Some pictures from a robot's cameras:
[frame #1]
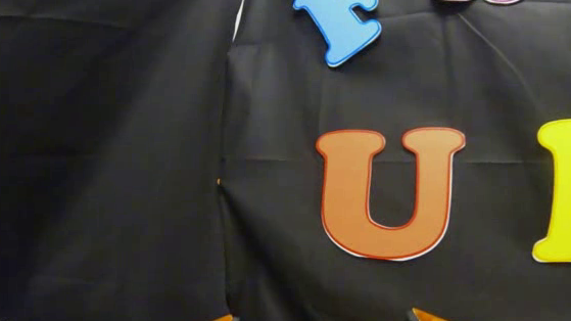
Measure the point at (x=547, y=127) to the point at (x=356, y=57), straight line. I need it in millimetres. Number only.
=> 450
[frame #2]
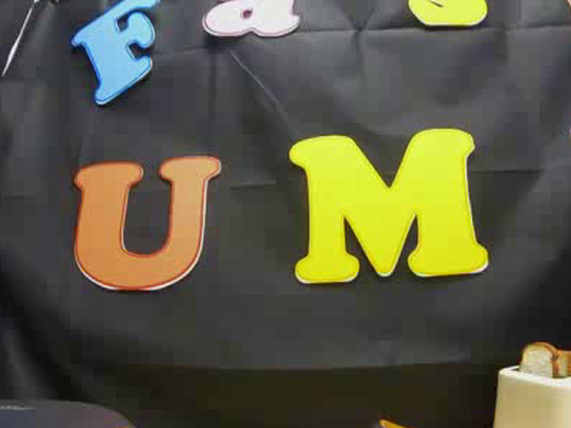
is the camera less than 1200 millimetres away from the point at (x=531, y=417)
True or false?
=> true
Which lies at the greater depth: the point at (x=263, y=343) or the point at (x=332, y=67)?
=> point at (x=332, y=67)
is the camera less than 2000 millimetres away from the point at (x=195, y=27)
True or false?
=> true
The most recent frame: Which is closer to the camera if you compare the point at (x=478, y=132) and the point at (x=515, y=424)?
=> point at (x=515, y=424)
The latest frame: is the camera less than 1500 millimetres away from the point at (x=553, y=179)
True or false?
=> true
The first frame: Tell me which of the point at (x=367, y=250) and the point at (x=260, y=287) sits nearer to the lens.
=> point at (x=367, y=250)
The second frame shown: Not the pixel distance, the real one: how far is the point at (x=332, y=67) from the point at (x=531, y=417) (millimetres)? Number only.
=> 770
